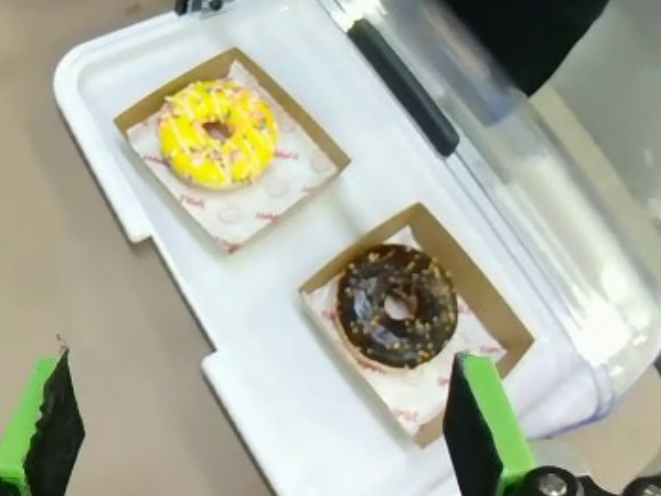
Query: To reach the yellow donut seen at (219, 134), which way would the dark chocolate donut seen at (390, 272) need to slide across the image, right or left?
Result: Left.
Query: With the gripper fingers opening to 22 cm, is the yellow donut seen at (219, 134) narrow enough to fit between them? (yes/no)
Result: Yes.
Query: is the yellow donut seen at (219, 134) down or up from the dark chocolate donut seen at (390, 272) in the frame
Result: Up.
